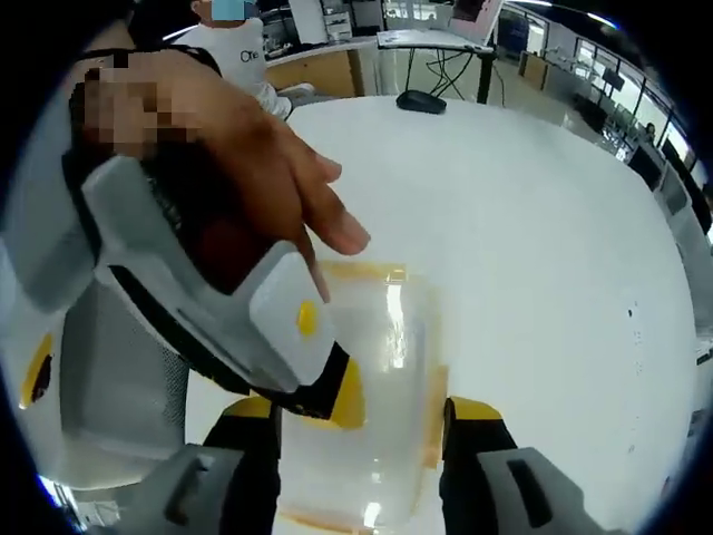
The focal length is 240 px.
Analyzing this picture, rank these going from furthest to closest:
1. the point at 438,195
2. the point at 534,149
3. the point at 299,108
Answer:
the point at 299,108, the point at 534,149, the point at 438,195

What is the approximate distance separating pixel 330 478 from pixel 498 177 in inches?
16.13

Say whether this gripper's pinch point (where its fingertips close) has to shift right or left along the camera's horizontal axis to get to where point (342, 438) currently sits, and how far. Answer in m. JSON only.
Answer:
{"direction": "left", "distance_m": 0.024}

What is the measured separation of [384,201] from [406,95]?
0.960 feet

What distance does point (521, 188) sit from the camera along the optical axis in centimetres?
25.3

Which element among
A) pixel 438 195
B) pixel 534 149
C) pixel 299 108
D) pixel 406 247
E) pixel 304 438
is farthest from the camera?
pixel 299 108

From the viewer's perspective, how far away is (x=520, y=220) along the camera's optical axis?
0.23 meters

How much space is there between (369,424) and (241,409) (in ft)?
0.42

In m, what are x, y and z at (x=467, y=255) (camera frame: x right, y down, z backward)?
(0.114, -0.029, -0.225)

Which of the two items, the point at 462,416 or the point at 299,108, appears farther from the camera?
the point at 299,108

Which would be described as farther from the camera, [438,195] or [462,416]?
[438,195]

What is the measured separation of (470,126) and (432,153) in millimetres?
140

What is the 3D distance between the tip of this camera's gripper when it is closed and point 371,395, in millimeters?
70

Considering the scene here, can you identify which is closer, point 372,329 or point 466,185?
point 372,329

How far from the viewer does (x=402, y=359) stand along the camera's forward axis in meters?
0.20

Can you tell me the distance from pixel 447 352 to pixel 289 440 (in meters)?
0.17

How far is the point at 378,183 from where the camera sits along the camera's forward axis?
282mm

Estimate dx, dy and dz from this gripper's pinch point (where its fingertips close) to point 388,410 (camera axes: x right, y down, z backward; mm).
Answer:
(15, 52, -51)

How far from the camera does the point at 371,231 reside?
0.25m

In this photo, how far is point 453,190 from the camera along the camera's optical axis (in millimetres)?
263

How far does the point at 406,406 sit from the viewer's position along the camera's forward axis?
0.583ft

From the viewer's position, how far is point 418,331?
0.20 m

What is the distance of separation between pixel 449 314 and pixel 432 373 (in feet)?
0.18

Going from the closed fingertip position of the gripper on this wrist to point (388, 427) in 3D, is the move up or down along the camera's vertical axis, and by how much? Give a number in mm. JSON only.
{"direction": "down", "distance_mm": 66}

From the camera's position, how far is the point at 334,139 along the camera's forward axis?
343 mm

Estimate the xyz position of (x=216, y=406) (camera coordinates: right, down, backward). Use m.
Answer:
(-0.151, 0.131, -0.194)

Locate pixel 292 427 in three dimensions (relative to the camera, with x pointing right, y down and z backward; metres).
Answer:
(-0.059, 0.131, -0.181)
